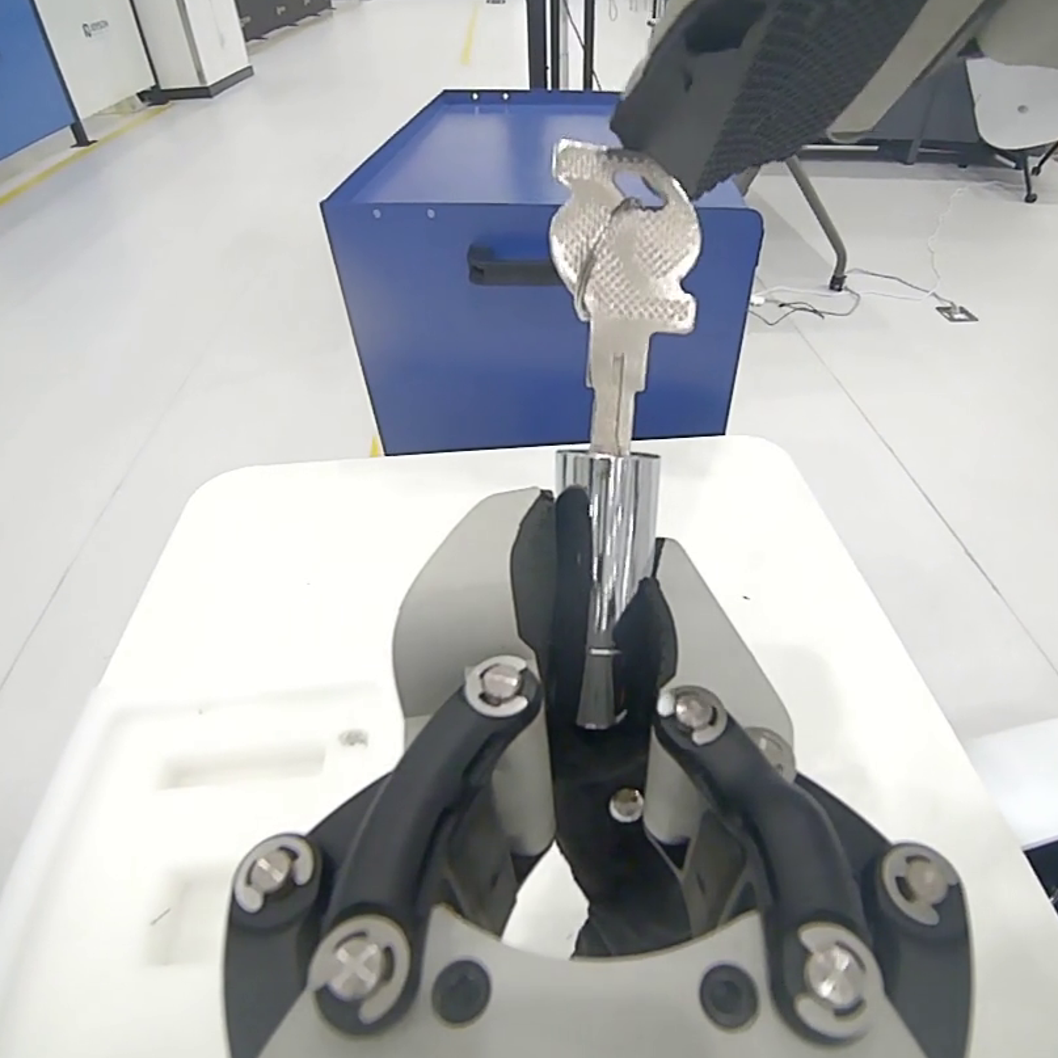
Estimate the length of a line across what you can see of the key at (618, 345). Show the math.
Actual size ≈ 5.1 cm
Edges: (612, 454), (630, 152)
Size in the image = √((630 - 612)² + (454 - 152)²) = 303 px
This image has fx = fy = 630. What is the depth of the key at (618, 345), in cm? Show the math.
Depth = focal length × actual size / size in the image = 630 × 5.1 / 303 = 10.6 cm
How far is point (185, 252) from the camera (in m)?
2.624
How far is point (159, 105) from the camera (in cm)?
474.0
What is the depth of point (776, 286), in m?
2.523
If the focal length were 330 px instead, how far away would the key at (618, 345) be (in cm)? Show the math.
Depth = focal length × actual size / size in the image = 330 × 5.1 / 303 = 5.6 cm
